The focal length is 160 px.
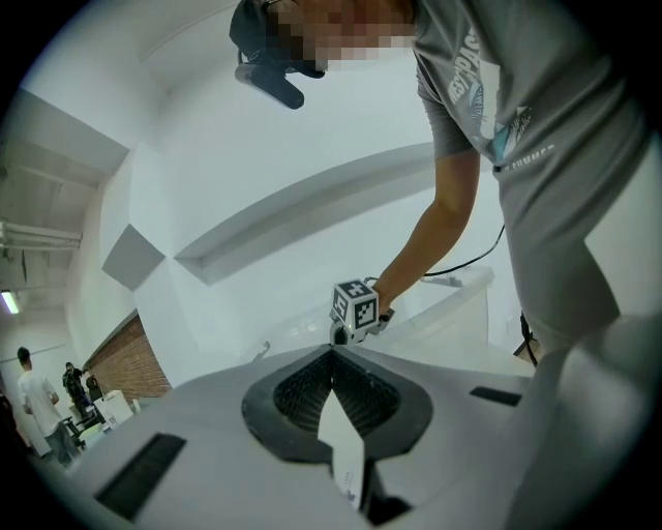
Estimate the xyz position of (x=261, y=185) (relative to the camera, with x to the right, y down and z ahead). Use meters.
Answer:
(-0.239, -0.269, 0.464)

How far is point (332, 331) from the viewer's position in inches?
14.15

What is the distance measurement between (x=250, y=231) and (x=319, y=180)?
1.191ft

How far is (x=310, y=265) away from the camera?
0.638 m

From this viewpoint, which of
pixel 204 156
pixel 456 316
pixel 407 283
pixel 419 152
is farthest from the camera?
pixel 456 316

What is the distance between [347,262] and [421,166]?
595 mm

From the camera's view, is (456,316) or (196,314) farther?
(456,316)

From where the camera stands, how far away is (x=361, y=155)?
1.517 ft

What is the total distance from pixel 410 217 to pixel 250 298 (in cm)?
78.9

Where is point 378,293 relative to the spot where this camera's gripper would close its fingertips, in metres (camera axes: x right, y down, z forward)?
(0.088, 0.004, 0.206)

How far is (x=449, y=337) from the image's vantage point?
63.1 cm

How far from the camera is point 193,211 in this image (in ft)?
1.547

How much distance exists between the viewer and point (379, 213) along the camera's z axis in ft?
2.065

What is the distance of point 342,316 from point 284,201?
1.581 ft

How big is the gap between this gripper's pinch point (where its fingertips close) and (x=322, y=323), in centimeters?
57.1

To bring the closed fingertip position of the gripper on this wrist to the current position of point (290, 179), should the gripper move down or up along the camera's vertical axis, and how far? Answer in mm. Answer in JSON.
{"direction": "up", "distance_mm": 338}

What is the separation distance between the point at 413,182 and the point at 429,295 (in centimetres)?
52.3

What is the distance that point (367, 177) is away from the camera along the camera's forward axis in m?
0.620

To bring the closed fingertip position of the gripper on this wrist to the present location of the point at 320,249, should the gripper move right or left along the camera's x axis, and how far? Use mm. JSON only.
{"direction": "left", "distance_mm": 58}

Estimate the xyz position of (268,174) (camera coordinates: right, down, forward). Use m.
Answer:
(-0.215, -0.308, 0.461)

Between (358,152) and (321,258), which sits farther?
(321,258)

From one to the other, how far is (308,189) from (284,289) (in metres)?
0.413

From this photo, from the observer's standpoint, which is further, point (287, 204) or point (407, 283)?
point (287, 204)

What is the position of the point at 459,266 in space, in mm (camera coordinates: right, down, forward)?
(615, 3, 632)

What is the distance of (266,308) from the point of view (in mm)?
642

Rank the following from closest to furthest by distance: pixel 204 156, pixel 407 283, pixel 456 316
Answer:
pixel 407 283 < pixel 204 156 < pixel 456 316

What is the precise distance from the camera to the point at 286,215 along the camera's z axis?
2.063ft
